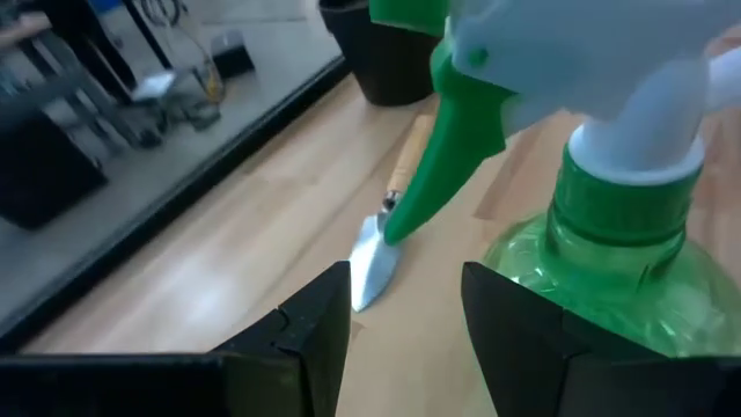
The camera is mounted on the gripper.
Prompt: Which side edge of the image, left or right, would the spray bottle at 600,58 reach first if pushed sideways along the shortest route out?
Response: right

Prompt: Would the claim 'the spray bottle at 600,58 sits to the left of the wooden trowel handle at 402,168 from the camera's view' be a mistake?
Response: yes

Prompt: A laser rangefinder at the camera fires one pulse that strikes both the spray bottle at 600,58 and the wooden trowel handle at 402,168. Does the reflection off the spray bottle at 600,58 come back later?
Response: no

